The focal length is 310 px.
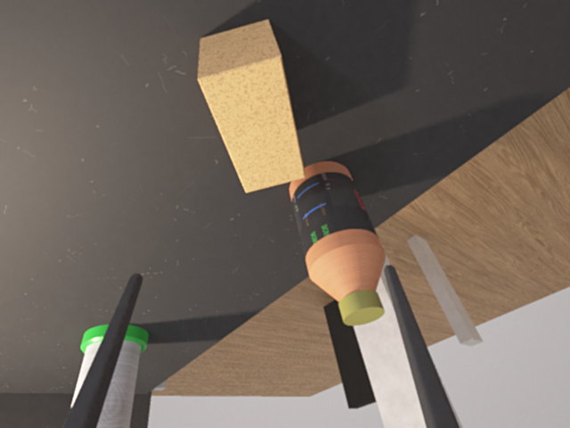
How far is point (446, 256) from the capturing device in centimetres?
245.7

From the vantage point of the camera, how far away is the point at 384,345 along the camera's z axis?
1.266m

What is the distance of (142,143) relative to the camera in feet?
0.796

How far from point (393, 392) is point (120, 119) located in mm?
1320

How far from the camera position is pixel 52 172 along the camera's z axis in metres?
0.250

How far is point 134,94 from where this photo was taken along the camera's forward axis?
214 mm

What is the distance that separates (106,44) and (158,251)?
0.217 meters

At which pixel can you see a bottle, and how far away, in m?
[339, 241], 0.227 m

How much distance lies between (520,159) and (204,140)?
6.733 ft

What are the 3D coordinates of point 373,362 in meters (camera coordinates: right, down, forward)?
(0.366, 0.613, 1.278)

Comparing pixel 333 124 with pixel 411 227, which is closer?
pixel 333 124

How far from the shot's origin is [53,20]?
17.6cm

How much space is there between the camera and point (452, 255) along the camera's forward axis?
2462mm

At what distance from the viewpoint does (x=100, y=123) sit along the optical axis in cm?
22.6

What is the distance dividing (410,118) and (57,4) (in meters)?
0.253

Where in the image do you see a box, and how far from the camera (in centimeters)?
(251, 104), 17.2 centimeters

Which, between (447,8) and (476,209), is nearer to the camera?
(447,8)

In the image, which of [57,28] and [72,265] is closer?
[57,28]

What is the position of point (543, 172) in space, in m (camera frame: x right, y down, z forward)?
(1.556, -0.249, 1.860)
